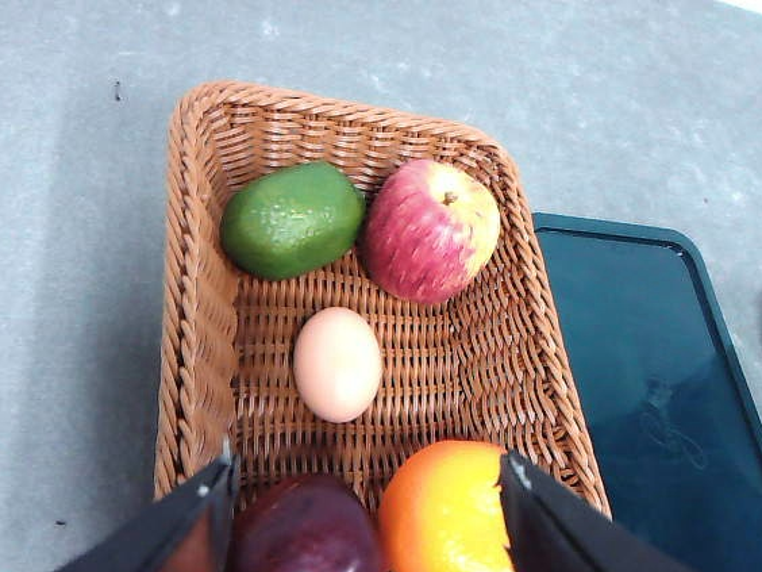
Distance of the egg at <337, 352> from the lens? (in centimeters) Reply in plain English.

The z-distance from the camera to the egg at <337, 352> is 29.5 centimeters.

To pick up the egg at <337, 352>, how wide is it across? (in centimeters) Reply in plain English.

Measured across, the egg at <337, 352> comes to 4.3 centimeters.

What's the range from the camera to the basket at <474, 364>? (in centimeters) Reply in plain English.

In this image, the depth of the basket at <474, 364> is roughly 34.9 centimeters.

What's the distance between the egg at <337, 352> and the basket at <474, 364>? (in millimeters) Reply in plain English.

The distance of the egg at <337, 352> from the basket at <474, 364> is about 93 millimeters.

